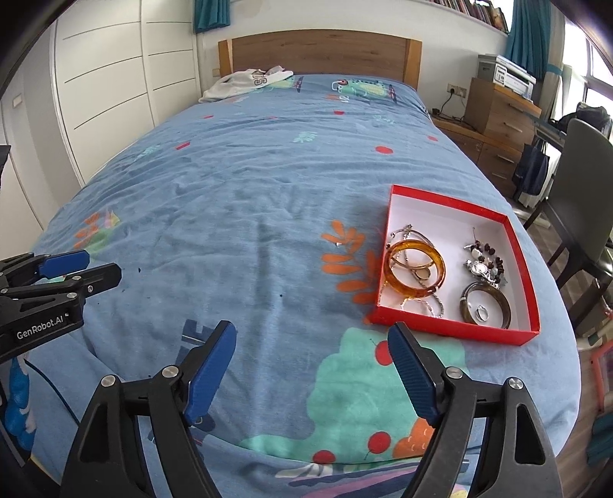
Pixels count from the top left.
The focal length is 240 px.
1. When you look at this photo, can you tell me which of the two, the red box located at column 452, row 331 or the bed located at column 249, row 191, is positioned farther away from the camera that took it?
bed
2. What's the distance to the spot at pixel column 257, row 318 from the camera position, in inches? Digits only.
8.9
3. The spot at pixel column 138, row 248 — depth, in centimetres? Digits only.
29.5
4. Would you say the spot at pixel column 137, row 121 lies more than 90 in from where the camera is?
no
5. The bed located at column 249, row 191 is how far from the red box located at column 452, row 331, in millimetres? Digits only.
345
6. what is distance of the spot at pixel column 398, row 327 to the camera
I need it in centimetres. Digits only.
10.4
